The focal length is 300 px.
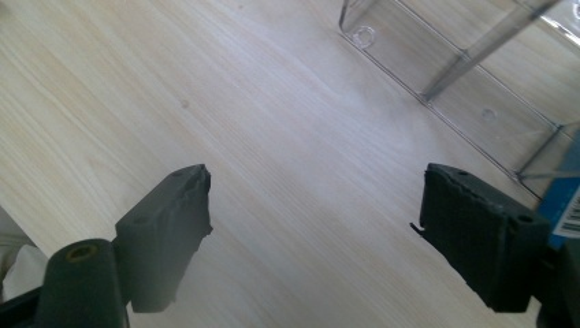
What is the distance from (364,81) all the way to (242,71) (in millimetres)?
89

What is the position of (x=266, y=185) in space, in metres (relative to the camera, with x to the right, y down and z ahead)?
(-0.016, 0.015, 0.210)

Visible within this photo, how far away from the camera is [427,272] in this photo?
198mm

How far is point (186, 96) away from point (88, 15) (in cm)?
10.6

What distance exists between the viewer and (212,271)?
0.682ft

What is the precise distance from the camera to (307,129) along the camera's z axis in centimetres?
21.2

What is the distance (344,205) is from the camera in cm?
20.6

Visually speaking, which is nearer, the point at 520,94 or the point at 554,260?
the point at 554,260

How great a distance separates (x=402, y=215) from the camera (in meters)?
0.203

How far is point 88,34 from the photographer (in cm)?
23.0

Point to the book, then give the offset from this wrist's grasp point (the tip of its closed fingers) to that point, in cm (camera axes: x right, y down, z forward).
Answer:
(564, 205), offset (15.9, 1.7, 6.8)

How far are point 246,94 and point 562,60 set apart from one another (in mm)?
221

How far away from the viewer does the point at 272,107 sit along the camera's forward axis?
0.215m

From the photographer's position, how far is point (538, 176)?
198mm

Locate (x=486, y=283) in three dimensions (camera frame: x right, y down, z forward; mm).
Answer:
(48, 29, 71)

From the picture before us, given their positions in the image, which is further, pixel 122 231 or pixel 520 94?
pixel 520 94

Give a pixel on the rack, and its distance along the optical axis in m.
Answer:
(471, 70), 0.207 m

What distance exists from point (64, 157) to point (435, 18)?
29.3cm

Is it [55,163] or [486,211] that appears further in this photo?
[55,163]
